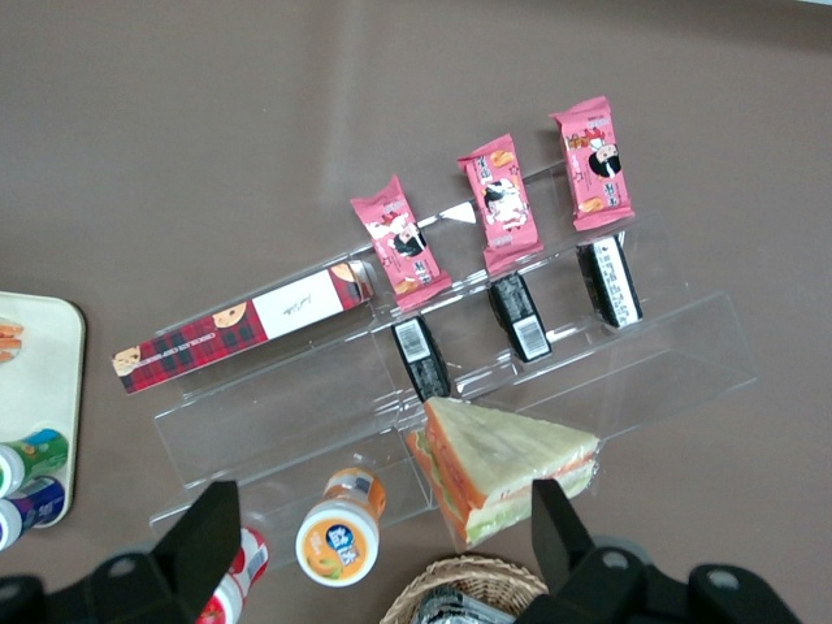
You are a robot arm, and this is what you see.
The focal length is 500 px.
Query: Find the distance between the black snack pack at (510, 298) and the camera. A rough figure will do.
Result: ~41cm
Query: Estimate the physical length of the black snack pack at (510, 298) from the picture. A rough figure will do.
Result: ~7cm
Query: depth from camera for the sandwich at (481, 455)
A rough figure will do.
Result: ~33cm
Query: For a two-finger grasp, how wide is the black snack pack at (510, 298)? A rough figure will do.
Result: ~3cm
